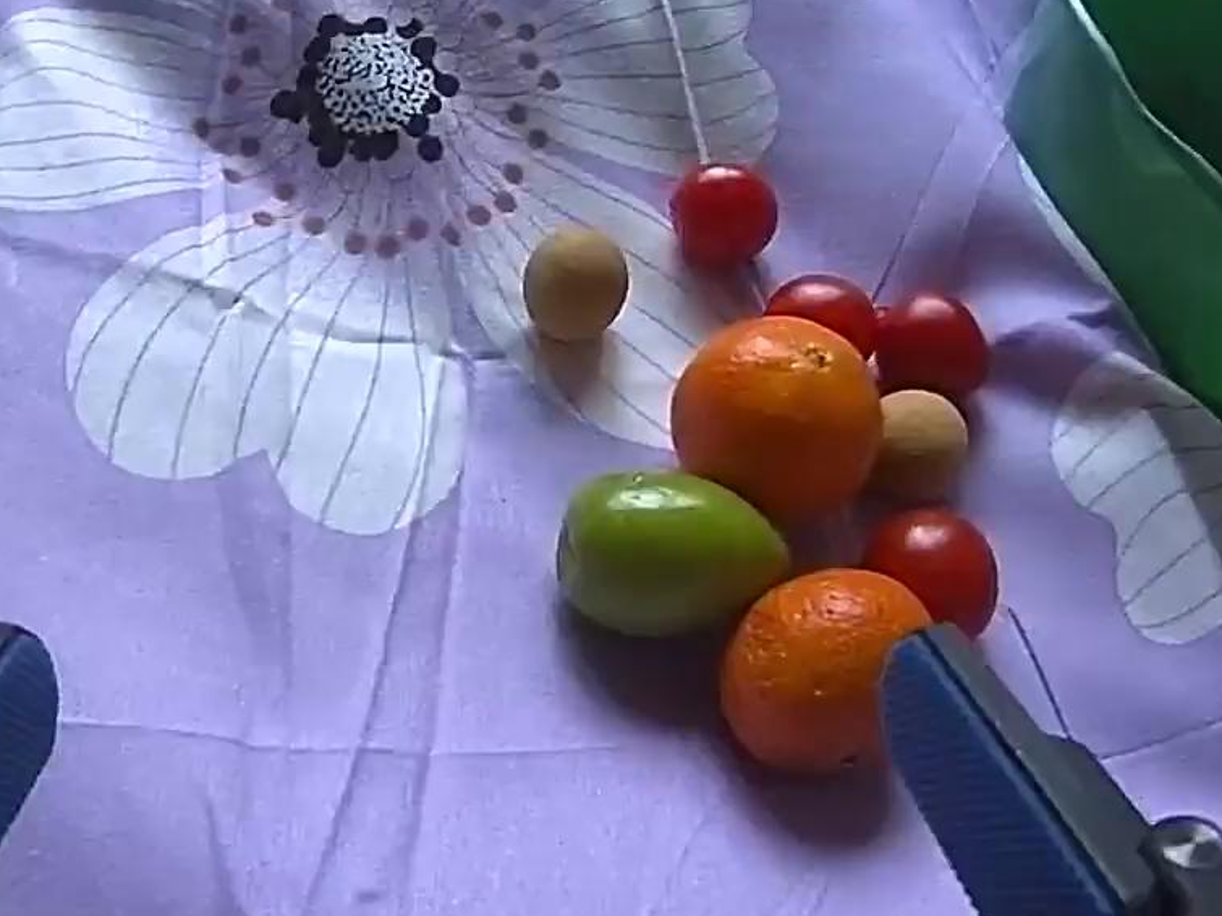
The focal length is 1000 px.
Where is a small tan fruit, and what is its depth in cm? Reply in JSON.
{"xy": [580, 275], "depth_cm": 23.2}
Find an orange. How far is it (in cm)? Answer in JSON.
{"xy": [805, 654], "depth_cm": 16.3}
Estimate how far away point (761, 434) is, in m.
0.19
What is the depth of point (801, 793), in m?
0.17
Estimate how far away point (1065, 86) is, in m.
0.23
